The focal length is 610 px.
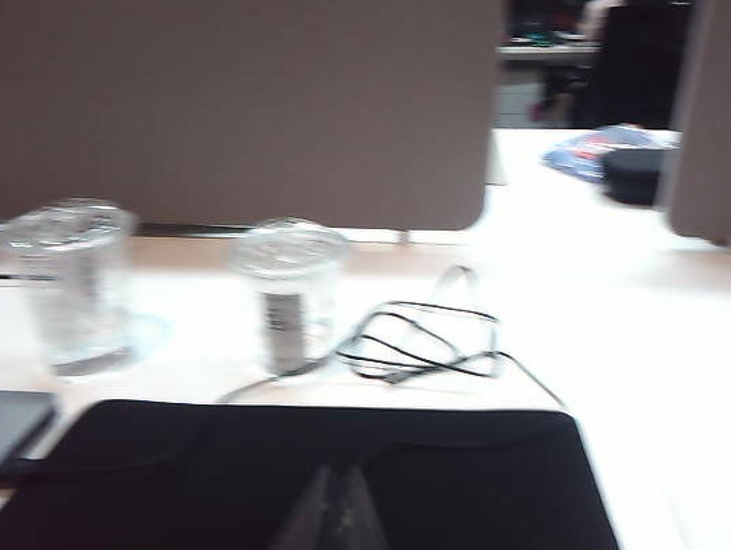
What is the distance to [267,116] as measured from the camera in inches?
27.90

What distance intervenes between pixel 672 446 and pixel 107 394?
41.8cm

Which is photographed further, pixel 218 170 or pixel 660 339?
pixel 218 170

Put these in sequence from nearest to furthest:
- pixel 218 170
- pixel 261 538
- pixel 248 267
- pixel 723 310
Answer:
pixel 261 538, pixel 248 267, pixel 723 310, pixel 218 170

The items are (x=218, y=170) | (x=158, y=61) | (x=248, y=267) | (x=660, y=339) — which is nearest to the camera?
(x=248, y=267)

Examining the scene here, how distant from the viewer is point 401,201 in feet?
2.416

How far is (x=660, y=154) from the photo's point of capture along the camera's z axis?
92.6 cm

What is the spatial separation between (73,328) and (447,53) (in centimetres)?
44.5

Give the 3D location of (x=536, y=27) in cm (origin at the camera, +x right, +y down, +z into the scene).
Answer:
(112.9, -163.4, 396.1)

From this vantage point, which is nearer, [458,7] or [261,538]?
[261,538]

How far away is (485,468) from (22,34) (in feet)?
2.234

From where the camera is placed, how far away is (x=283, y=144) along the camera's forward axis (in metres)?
0.723

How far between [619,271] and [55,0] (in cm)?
69.0

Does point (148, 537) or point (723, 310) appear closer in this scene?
point (148, 537)

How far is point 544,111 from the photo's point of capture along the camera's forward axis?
3.813 meters

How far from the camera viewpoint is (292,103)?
69.6cm

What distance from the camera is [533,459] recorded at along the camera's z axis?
40.0cm

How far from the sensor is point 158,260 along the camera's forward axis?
2.407ft

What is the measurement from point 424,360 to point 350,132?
0.322m

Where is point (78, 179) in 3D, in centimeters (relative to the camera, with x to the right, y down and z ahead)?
(-35.5, -11.8, 78.2)

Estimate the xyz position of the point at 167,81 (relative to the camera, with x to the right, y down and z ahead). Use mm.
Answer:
(-224, -220, 706)

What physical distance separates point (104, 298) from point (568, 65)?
366.4 centimetres

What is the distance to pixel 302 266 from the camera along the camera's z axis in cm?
45.2
